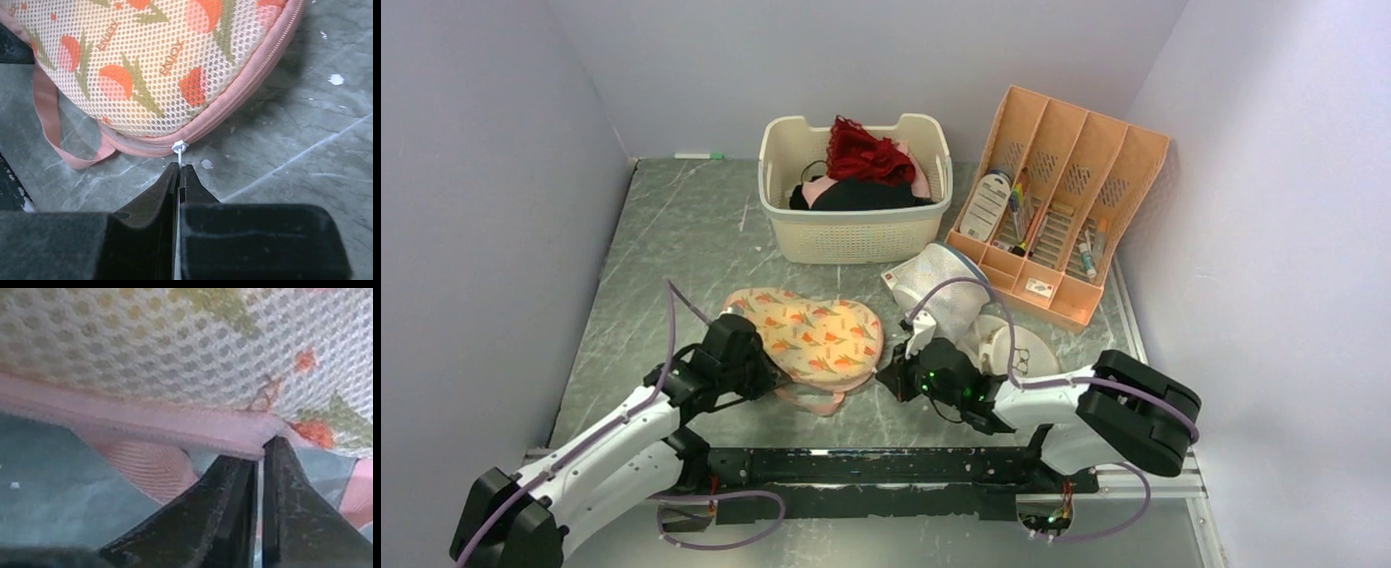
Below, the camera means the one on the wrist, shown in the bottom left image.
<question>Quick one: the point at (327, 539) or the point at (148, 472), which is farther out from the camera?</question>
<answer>the point at (148, 472)</answer>
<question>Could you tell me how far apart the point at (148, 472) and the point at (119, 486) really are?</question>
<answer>roughly 1.5 centimeters</answer>
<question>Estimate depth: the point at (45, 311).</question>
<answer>roughly 10.0 centimeters</answer>
